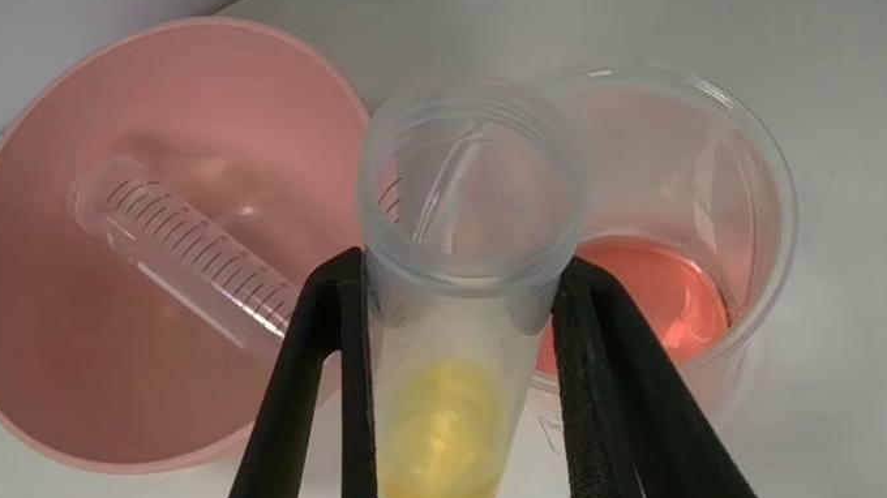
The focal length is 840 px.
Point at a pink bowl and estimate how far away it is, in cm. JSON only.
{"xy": [210, 97], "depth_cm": 30.3}
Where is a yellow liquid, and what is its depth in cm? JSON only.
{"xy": [442, 423], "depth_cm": 13.9}
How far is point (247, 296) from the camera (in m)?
0.281
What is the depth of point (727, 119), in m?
0.185
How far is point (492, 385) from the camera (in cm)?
13.2
